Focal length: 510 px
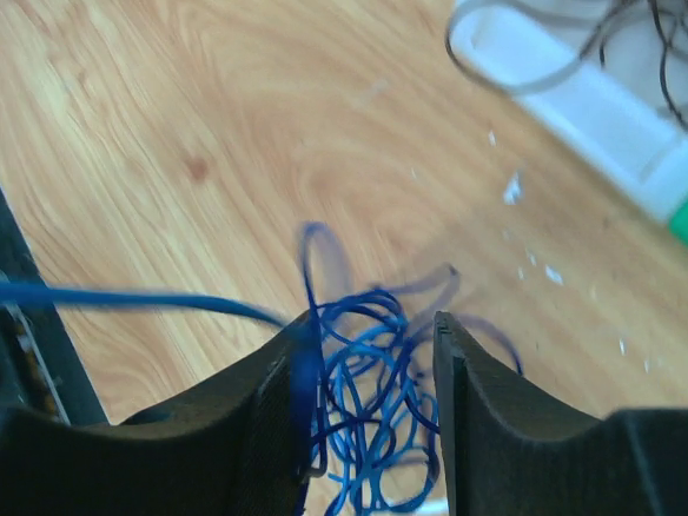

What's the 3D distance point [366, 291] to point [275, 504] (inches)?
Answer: Estimated: 6 inches.
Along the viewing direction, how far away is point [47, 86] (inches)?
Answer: Depth: 14 inches.
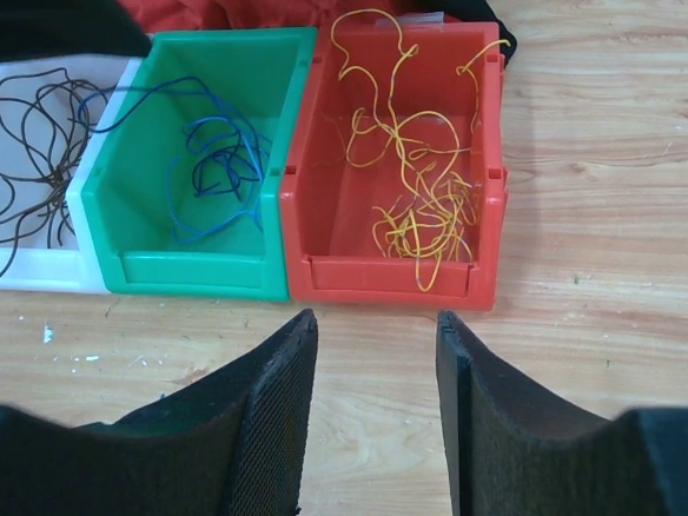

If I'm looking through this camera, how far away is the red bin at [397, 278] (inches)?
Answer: Maybe 11 inches.
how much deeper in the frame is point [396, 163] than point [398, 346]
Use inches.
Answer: Estimated 2 inches.
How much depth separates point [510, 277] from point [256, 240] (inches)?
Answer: Point [256, 240] is 2 inches farther back.
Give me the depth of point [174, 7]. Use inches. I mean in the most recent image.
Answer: Somewhere near 17 inches.
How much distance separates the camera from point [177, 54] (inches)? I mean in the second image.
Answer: Close to 15 inches.
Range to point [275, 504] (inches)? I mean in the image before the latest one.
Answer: 4 inches or so.
